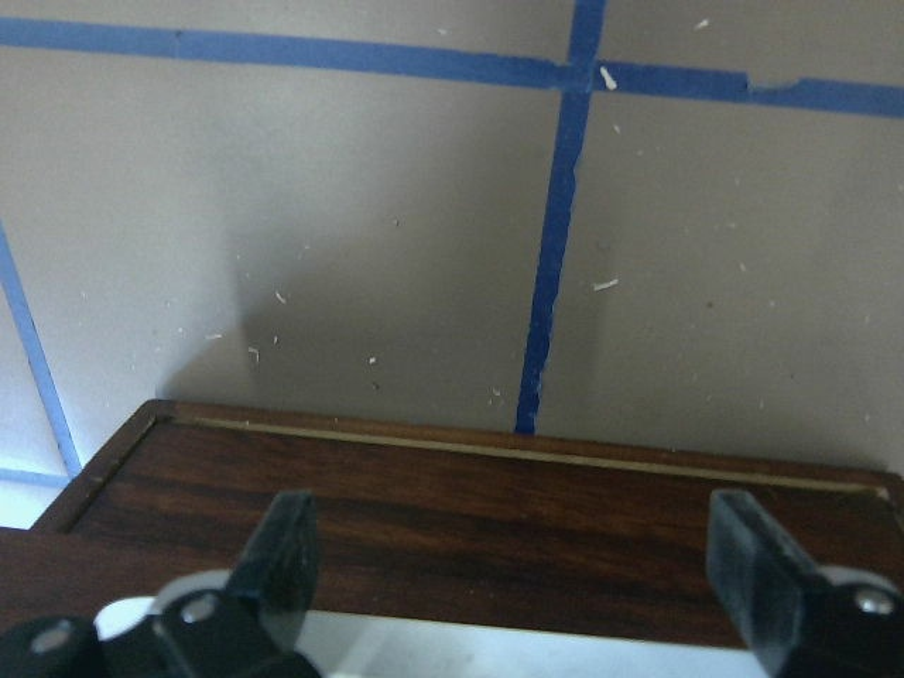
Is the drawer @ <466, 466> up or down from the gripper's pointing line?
down
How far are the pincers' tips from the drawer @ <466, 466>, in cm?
13.0 centimeters
